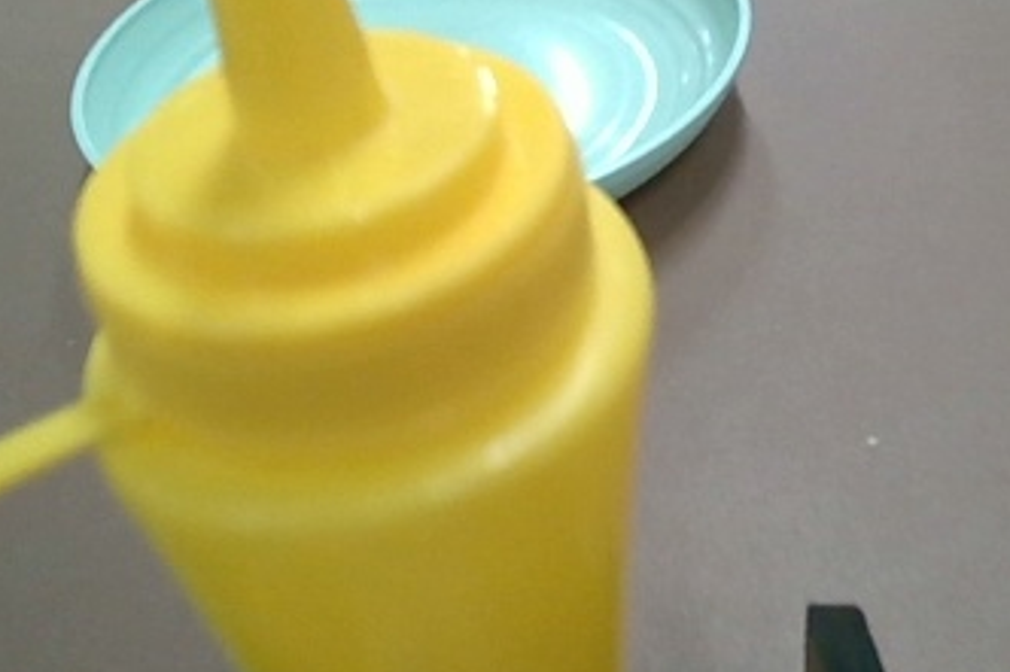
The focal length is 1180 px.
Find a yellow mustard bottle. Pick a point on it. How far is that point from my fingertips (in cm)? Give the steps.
Where the fingertips would meet: pixel (590, 658), depth ≈ 16.4 cm
Yellow mustard bottle: pixel (372, 469), depth ≈ 7.9 cm
Forward = object depth - fingertip depth = 7.9 - 16.4 = -8.5 cm
Right of the fingertips ≈ -0.9 cm
Down from the fingertips ≈ -4.4 cm
Total distance = √(forward² + right² + down²) = √((-8.5)² + (-0.9)² + (-4.4)²) = 9.6 cm
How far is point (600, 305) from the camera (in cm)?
8.9
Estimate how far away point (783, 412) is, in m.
0.26
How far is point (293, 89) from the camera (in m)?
0.08
